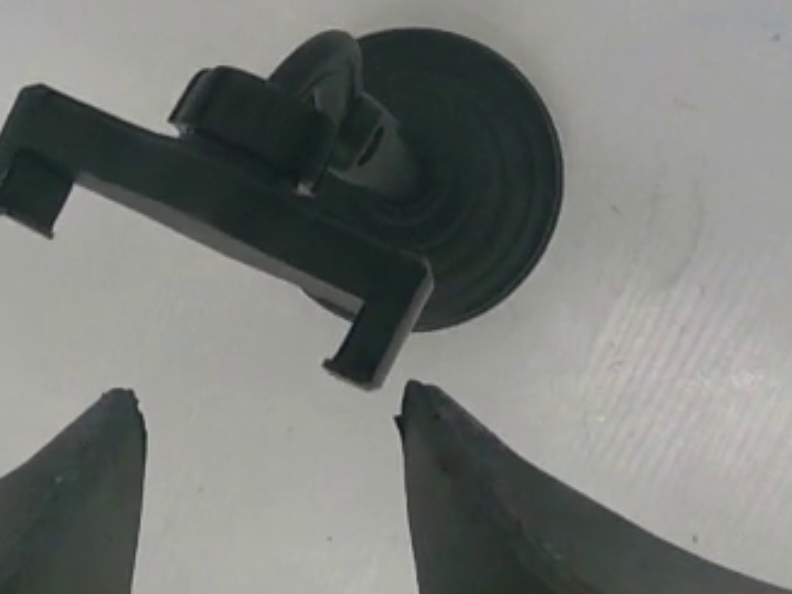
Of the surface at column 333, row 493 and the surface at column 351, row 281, the surface at column 333, row 493 is lower.
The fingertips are 215 millimeters off the tabletop.
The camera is 359 millimeters above the tabletop.
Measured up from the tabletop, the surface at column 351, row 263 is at 203 millimeters.
